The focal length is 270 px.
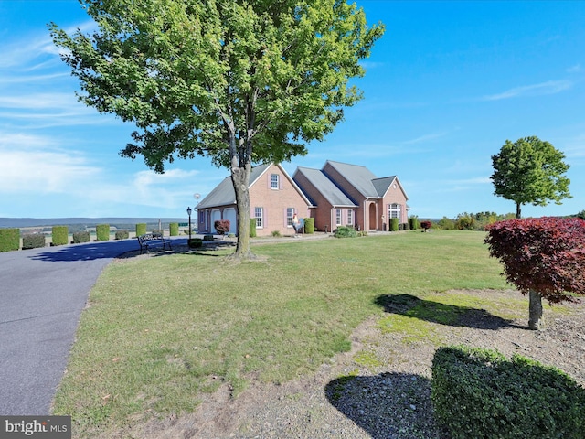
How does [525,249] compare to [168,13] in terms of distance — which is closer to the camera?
[525,249]

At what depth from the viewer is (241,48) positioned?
1040 centimetres

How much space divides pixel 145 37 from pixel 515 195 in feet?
147

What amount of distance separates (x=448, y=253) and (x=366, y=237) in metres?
10.1

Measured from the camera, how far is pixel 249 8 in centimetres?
1065

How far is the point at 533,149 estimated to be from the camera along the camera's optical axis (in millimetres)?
37625

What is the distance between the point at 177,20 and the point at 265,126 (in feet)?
16.4

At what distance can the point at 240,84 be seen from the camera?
10219 millimetres

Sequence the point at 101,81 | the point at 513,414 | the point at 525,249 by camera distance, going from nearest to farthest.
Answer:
1. the point at 513,414
2. the point at 525,249
3. the point at 101,81

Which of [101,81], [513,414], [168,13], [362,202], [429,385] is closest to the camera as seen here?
[513,414]

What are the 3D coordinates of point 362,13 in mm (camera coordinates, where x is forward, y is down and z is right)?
(12273, -9388, 3185)

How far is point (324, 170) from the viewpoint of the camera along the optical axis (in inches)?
1382

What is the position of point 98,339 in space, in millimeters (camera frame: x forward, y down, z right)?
(4770, 2127, -3438)

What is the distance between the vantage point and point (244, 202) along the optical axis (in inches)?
482

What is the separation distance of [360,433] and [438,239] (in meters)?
23.2

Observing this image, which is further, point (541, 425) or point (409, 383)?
point (409, 383)

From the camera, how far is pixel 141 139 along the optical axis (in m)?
13.2

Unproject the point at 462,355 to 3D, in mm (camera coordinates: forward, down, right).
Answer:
(3045, 1534, 1916)

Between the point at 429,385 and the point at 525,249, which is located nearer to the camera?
the point at 429,385

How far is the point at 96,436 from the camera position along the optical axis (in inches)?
107

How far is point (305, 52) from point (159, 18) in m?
5.36

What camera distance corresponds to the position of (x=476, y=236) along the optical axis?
2586 cm

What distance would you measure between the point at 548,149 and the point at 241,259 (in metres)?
48.0
